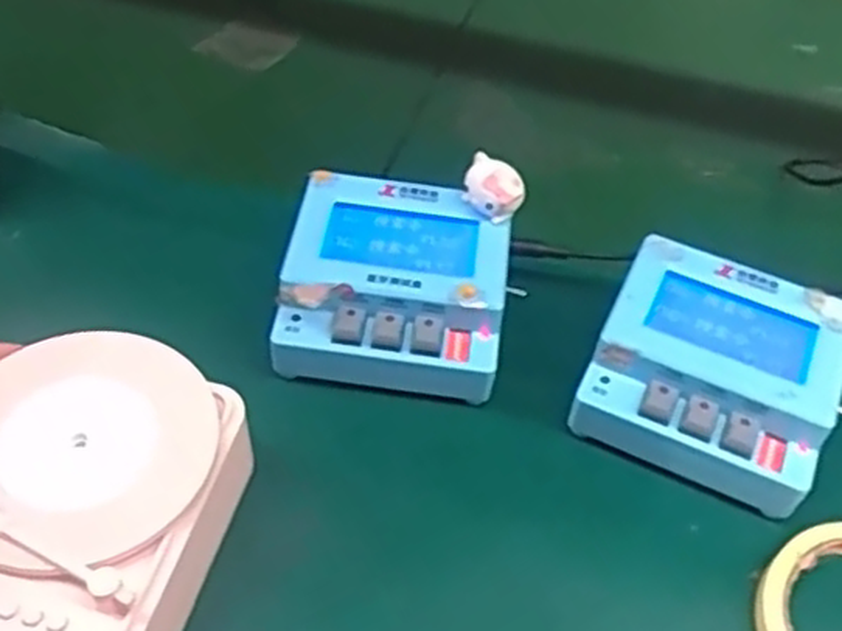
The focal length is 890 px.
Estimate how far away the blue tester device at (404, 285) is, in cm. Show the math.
Endpoints: (279, 272), (505, 303)
Physical span ≈ 10.9 cm
Span in pixels = √((505 − 279)² + (303 − 272)²) = 228 px
Depth = focal length × physical span / span in pixels = 890 × 10.9 / 228 = 42.5 cm
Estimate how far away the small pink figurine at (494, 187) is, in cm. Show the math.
Endpoints: (469, 166), (521, 205)
Physical span ≈ 3.1 cm
Span in pixels = √((521 − 469)² + (205 − 166)²) = 65 px
Depth = focal length × physical span / span in pixels = 890 × 3.1 / 65 = 42.4 cm
